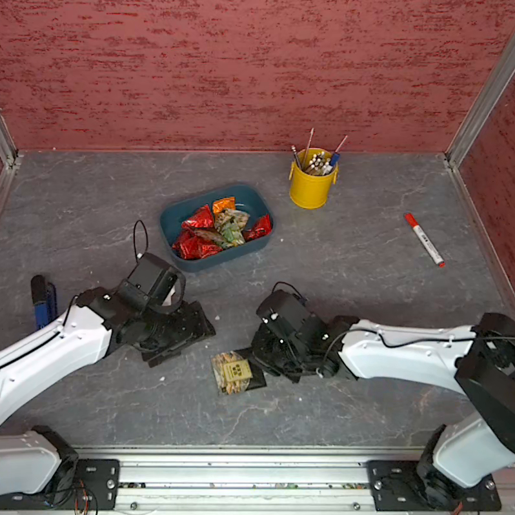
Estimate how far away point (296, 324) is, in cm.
70.0
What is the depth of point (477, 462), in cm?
57.9
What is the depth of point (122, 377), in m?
0.868
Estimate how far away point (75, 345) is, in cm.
54.2
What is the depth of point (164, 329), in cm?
72.4
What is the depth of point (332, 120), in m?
1.192
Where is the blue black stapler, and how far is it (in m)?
(44, 293), 0.946 m
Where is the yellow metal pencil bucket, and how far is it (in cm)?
(312, 173), 103.7 cm
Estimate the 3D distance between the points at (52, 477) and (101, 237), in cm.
52.0
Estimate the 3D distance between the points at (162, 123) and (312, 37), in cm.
42.5
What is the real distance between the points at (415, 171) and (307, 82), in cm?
37.9
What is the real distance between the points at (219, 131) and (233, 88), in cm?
14.1
